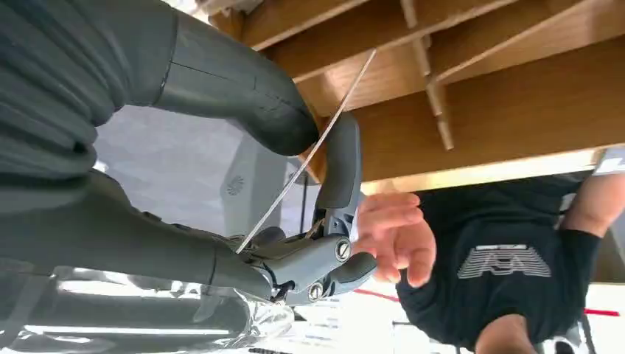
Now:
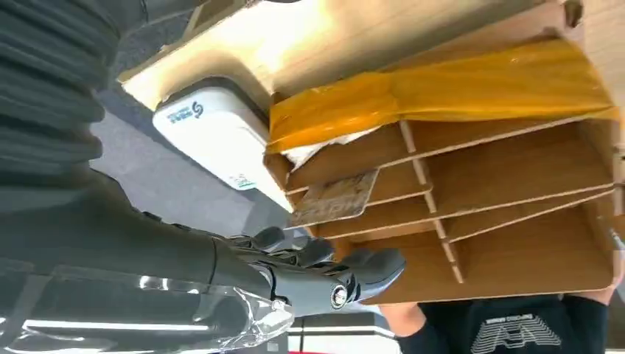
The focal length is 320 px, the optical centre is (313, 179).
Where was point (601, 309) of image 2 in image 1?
[594, 241]
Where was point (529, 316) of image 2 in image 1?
[523, 246]
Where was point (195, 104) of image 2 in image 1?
out of view
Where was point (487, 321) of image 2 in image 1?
[478, 248]
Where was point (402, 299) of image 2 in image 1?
[371, 174]
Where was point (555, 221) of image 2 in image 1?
[589, 60]
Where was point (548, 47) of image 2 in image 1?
out of view
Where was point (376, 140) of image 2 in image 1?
out of view
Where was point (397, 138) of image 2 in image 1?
out of view
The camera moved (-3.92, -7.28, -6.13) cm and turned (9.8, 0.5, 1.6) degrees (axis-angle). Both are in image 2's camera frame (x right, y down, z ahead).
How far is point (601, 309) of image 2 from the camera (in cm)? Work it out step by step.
Same point in image 1: (594, 241)
Lens distortion: small
Without the rotation = (594, 241) rotated by (-9.8, -0.5, -1.6) degrees = (605, 291)
Parallax in y = 291 - 309 = -18 px
Pixels from centre = 291 - 179 = 112 px
Depth = (focal length * move down - pixels from centre * move ahead) / parallax = (320 * (-7.28) - 112 * (-6.13)) / (-18) = (-2329.6 - (-686.56)) / (-18) = -1643.04 / (-18) = 91.3 cm
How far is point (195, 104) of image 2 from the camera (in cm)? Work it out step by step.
Same point in image 1: out of view, so can't triangulate
Estimated depth ≈ 24.6 cm
